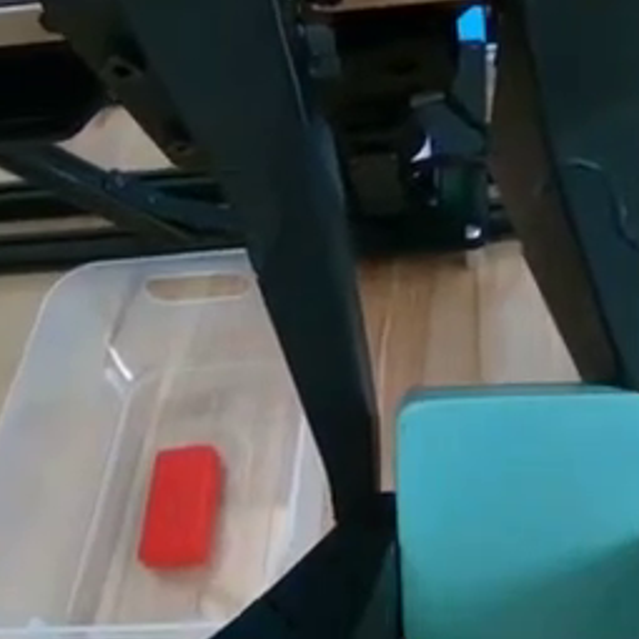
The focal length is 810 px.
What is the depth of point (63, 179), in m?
0.478
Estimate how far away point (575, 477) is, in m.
0.093
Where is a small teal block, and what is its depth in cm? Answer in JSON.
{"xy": [529, 459], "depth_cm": 9.3}
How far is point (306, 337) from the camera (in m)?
0.109
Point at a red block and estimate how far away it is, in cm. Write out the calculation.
Location: (184, 489)
Endpoints: (170, 567), (193, 446)
Apparent size = √((193 - 170)² + (567 - 446)²) = 123 px
Actual size ≈ 6.3 cm
Distance = focal length × actual size / apparent size = 810 × 6.3 / 123 = 41.5 cm
